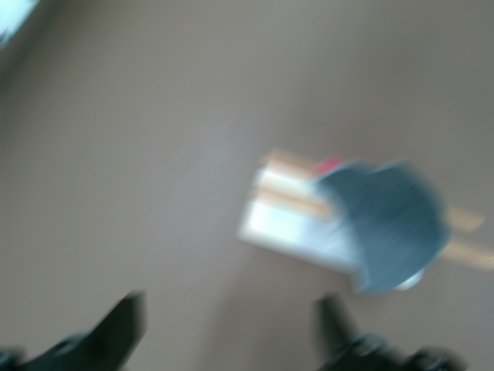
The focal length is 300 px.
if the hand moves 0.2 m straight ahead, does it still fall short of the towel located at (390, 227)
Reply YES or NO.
NO.
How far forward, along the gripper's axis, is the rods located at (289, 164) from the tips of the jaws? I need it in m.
0.15
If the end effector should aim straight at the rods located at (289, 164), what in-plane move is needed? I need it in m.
right: 0.05; up: 0.07
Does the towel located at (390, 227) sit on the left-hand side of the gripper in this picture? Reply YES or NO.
NO.
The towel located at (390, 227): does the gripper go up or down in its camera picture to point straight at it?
up
